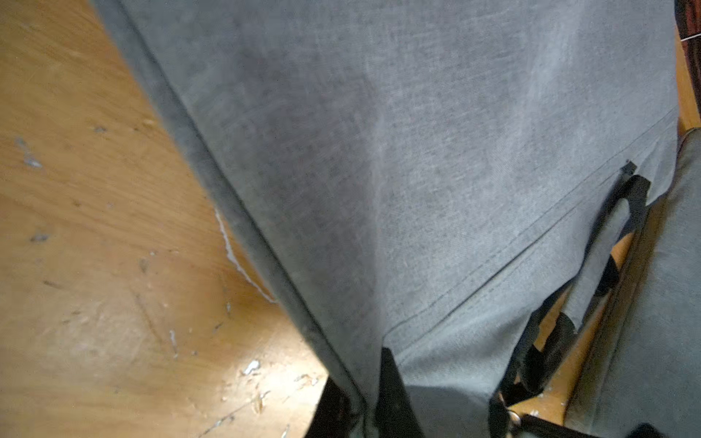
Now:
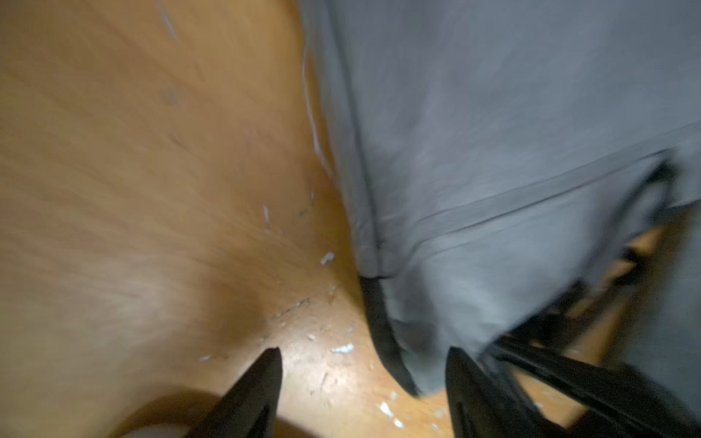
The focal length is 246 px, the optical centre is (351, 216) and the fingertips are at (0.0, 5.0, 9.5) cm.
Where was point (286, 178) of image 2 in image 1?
[195, 295]
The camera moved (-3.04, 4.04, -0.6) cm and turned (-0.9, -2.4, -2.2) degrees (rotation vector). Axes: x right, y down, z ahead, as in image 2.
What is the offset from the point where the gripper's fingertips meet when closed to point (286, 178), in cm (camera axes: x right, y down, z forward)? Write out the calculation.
Match in image 1: (195, 295)
Lens distortion: small
Corrected for the turn = (195, 295) rotated by (0.9, 2.4, 2.2) degrees = (207, 283)
Parallax in y = 283 - 178 = 105 px
Pixels from centre = 283 - 216 = 67 px
Depth = (focal length * move down - pixels from centre * move ahead) / parallax = (246 * 4.04 - 67 * (-0.6)) / 105 = (993.84 - (-40.2)) / 105 = 1034.04 / 105 = 9.8 cm
Right of the camera = (x - centre x) * depth / focal length = (286 - 351) * 9.8 / 246 = -2.6 cm
Down from the camera = (y - centre y) * depth / focal length = (178 - 216) * 9.8 / 246 = -1.5 cm
Offset = (right, down, depth) - fingertips = (-2.6, -1.5, 9.8) - (0.0, 5.0, 9.5) = (-2.6, -6.5, 0.3) cm
Would the fingertips close on that exact spot? no
